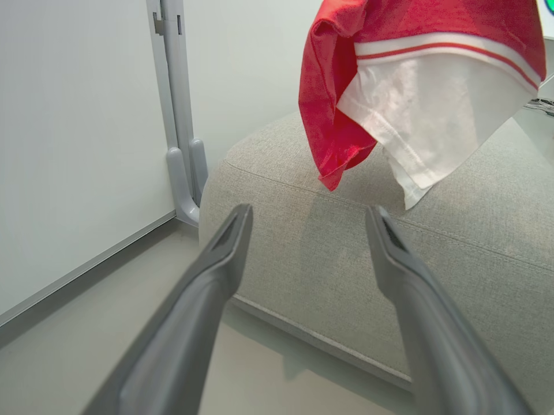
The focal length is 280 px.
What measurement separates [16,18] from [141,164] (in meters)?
0.29

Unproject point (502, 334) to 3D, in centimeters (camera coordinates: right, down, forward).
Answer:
(23.8, 13.5, 27.4)

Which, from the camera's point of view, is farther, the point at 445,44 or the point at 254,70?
the point at 254,70

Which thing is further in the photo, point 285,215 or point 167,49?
point 167,49

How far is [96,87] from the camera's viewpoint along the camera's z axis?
0.47 metres

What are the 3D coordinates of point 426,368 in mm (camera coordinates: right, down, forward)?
(33, 35, 59)

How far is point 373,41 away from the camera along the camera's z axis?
21.2 centimetres

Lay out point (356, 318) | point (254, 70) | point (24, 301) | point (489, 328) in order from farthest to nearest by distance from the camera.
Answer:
1. point (254, 70)
2. point (24, 301)
3. point (356, 318)
4. point (489, 328)

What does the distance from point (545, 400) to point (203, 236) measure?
0.49 metres

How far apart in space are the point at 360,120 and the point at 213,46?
54.5 centimetres

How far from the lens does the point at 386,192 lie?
0.33m

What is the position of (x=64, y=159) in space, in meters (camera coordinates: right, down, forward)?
(-0.341, -0.078, 0.469)

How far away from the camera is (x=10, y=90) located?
378 mm

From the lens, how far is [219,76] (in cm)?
69.7

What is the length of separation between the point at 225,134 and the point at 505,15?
2.276 feet

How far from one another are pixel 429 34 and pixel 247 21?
642 mm

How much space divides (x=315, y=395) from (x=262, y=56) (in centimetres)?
83.1

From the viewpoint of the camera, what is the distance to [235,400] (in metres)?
0.45

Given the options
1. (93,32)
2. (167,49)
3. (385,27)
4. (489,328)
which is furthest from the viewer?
(167,49)

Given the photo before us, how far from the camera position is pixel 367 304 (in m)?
0.34

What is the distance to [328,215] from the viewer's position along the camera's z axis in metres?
0.34

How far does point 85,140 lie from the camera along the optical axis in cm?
48.6

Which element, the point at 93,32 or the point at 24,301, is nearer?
the point at 93,32
